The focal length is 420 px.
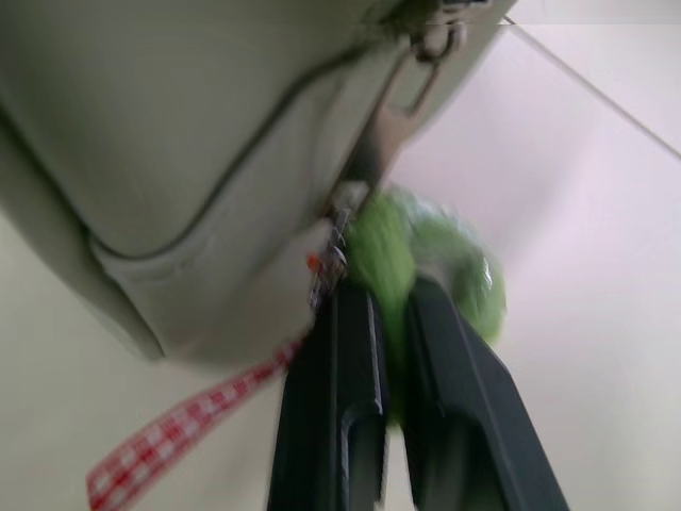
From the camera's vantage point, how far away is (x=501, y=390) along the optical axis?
0.063 metres

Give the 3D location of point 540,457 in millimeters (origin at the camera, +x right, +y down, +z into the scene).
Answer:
(28, 28, 57)

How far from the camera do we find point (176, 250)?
0.218 feet

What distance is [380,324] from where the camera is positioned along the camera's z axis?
2.82 inches

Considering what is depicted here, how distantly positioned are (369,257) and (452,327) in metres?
0.021

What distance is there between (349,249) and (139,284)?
0.038 meters

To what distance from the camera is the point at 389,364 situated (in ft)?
0.237

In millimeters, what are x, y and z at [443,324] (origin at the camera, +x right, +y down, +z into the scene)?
(18, 11, 69)

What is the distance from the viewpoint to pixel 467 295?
0.324 feet

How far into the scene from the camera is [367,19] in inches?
2.42

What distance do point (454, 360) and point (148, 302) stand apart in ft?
0.173

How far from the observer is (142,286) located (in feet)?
0.225

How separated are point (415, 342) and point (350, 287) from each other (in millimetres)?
16

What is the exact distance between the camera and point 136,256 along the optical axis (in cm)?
6.4

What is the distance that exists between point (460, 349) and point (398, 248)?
0.024 metres

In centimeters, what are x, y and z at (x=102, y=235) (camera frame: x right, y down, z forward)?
(-3.5, -0.3, 6.2)

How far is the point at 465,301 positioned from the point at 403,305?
28mm

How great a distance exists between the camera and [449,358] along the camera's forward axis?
2.53 inches
